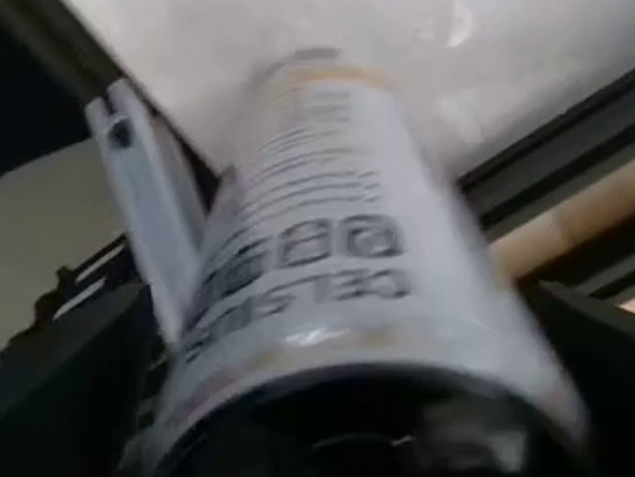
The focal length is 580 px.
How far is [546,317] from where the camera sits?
101 mm

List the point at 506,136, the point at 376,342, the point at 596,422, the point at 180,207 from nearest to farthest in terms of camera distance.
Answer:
the point at 376,342 → the point at 596,422 → the point at 180,207 → the point at 506,136

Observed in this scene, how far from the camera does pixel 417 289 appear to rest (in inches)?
2.93

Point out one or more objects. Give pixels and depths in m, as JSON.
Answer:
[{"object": "lone can", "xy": [324, 296], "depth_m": 0.072}]

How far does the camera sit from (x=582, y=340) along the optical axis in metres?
0.092

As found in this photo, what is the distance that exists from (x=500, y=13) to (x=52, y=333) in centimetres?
17.2

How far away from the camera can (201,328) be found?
0.080 metres

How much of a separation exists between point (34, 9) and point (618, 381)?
0.193 metres

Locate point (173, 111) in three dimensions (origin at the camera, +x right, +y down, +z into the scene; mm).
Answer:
(-52, -46, 203)

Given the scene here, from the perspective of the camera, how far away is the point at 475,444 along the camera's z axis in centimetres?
6.5

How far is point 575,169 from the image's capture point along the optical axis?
0.674 ft

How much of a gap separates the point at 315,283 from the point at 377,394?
0.017 m

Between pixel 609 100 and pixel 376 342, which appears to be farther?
pixel 609 100

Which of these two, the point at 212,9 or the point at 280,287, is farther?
the point at 212,9

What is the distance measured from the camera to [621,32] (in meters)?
0.195

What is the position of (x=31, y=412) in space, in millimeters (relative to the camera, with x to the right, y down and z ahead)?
(-33, 20, 66)

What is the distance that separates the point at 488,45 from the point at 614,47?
4.3 centimetres

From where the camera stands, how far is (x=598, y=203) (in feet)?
0.730
